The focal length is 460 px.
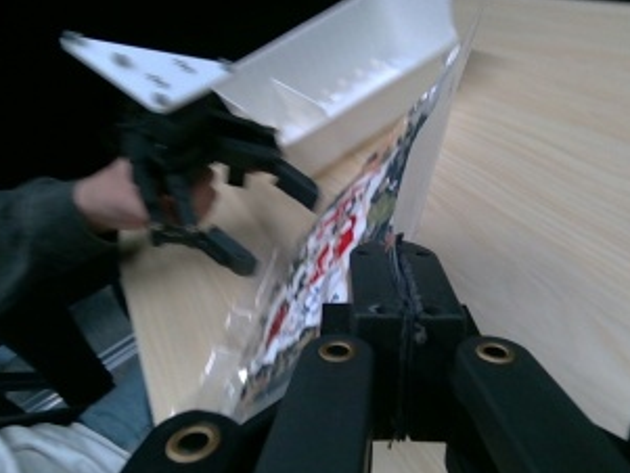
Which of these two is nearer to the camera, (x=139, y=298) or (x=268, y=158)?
(x=268, y=158)

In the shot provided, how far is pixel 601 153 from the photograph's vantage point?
0.33m

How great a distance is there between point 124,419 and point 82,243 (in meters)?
0.17

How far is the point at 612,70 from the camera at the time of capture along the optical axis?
39.5 centimetres

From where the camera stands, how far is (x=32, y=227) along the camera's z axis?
425mm

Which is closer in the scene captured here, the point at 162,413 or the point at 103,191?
the point at 162,413

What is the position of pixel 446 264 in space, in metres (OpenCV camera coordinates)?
(0.094, 0.020, 0.317)

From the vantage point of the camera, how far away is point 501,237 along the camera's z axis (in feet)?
1.03

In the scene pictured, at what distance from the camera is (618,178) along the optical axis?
1.012 feet

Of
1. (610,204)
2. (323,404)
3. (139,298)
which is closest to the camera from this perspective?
(323,404)

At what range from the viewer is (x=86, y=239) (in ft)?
1.42

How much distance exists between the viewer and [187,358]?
353 millimetres

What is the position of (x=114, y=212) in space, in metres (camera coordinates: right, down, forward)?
(-0.175, -0.021, 0.408)

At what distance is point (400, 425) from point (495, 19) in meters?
0.60

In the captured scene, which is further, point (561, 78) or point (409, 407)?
point (561, 78)

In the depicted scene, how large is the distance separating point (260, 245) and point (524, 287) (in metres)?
0.23

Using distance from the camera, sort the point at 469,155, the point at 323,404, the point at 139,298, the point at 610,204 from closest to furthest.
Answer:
the point at 323,404
the point at 610,204
the point at 469,155
the point at 139,298

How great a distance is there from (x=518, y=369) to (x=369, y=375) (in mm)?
22

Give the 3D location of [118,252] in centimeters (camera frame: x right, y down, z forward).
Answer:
(-21.5, 1.7, 51.1)

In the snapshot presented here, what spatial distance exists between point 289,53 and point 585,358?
17.25 inches

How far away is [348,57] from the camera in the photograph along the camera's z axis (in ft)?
1.81

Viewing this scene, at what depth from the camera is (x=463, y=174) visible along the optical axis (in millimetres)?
375

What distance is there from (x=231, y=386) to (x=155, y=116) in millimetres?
188
